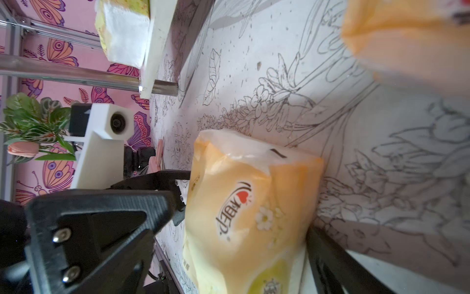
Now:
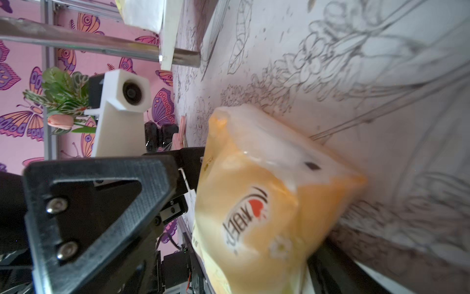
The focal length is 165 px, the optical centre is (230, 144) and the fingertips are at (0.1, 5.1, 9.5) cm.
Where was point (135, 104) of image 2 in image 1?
[119, 133]
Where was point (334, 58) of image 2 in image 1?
[274, 104]
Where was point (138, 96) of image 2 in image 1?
[123, 125]
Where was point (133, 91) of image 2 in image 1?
[118, 121]
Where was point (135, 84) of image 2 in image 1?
[121, 115]
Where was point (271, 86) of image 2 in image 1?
[237, 118]
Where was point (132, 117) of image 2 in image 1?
[115, 144]
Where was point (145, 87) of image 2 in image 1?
[129, 117]
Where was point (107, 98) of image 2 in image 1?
[94, 128]
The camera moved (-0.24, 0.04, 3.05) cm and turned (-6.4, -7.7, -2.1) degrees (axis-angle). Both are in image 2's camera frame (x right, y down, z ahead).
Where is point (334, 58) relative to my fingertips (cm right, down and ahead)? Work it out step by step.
In image 1: (274, 104)
Lens distortion: small
Corrected for the turn = (274, 104) rotated by (6.4, 7.7, 2.1) degrees = (303, 84)
Shift in x = 303 - 334 = -31 px
Pixels from centre = 303 - 230 = 73 px
Depth = (focal length * move right - pixels from centre * move ahead) / shift = (165 * (-0.24) - 73 * 3.05) / (-31) = (-39.6 - 222.65) / (-31) = -262.25 / (-31) = 8.5 cm
Right of the camera: about 5.4 cm
Down from the camera: about -4.1 cm
From the fingertips = (right, down, depth) - fingertips = (5.4, -4.1, 8.5) - (0.1, 5.1, 9.5) = (5.3, -9.2, -1.0) cm
Between the fingers? no
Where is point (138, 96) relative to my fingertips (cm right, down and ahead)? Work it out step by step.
In image 1: (123, 125)
Lens distortion: small
Corrected for the turn = (123, 125) rotated by (6.4, 7.7, 2.1) degrees = (151, 105)
Shift in x = 151 - 138 = 13 px
Pixels from centre = 151 - 230 = -79 px
Depth = (focal length * move right - pixels from centre * move ahead) / shift = (165 * (-0.24) - (-79) * 3.05) / 13 = (-39.6 - (-240.95)) / 13 = 201.35 / 13 = 15.5 cm
Right of the camera: about -8.7 cm
Down from the camera: about -4.2 cm
From the fingertips = (right, down, depth) - fingertips = (-8.7, -4.2, 15.5) - (0.1, 5.1, 9.5) = (-8.8, -9.3, 6.0) cm
Between the fingers? no
